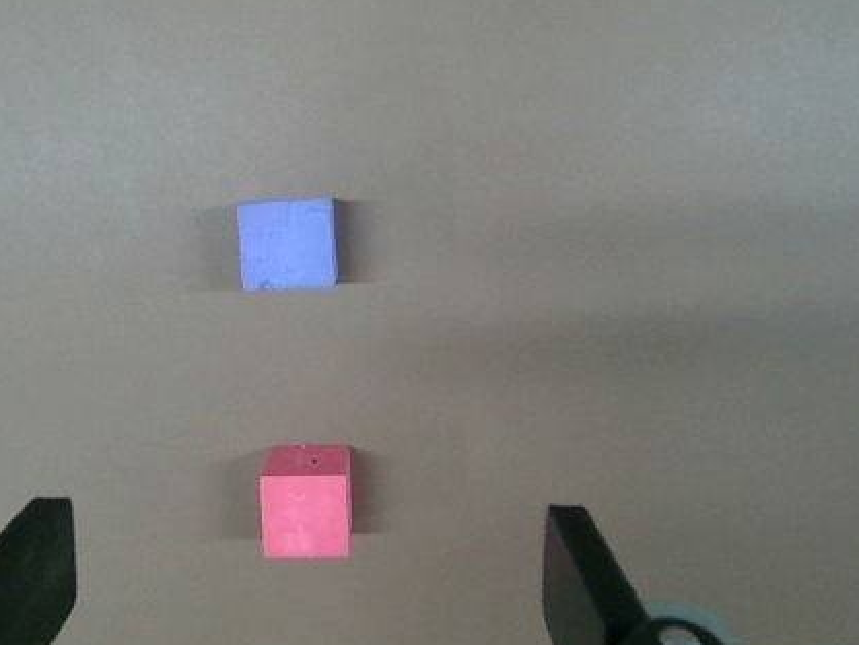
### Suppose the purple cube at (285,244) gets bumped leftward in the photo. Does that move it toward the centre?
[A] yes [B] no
[B] no

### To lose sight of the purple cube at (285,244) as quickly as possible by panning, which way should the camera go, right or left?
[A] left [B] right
[B] right

